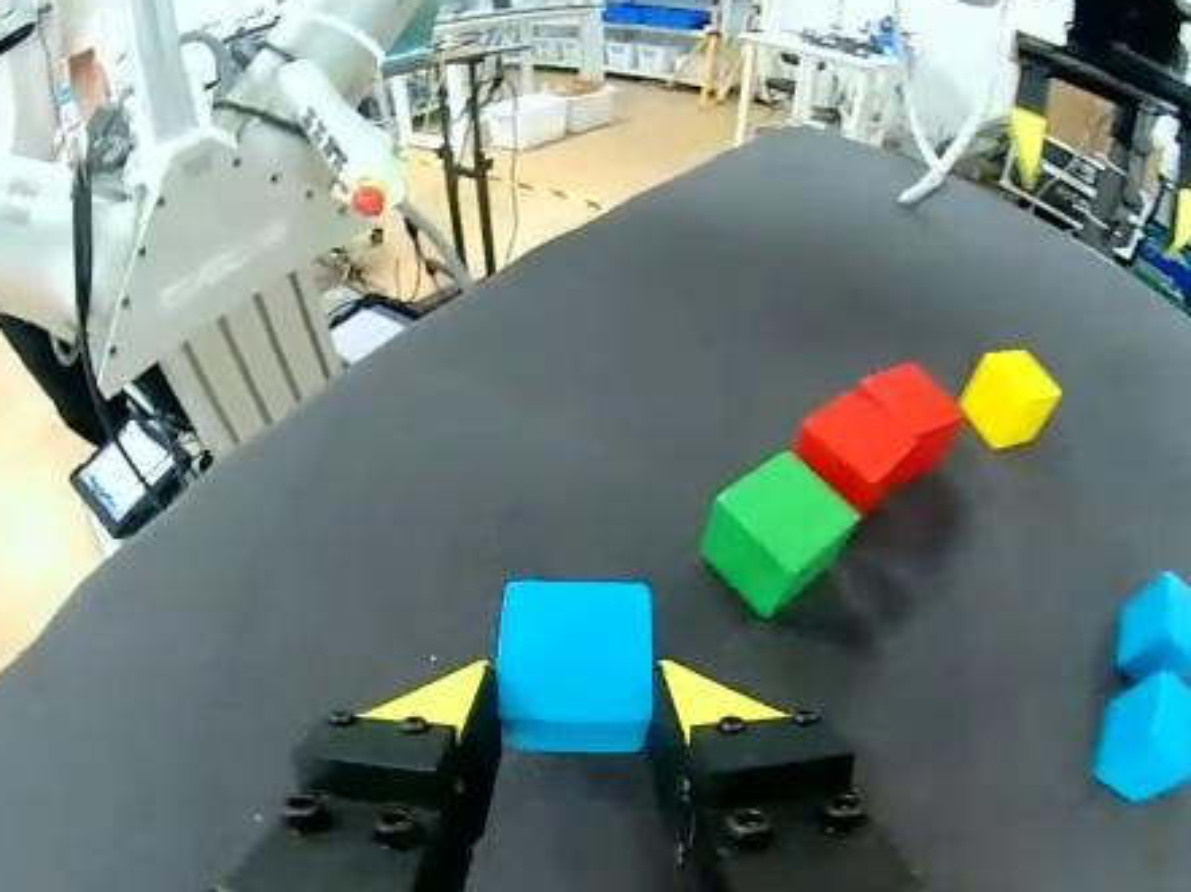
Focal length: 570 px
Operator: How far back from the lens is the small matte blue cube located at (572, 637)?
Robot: About 110mm.
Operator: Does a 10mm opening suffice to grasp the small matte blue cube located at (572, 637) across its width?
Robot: Nope.
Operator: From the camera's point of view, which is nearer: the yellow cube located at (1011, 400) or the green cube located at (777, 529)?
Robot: The green cube.
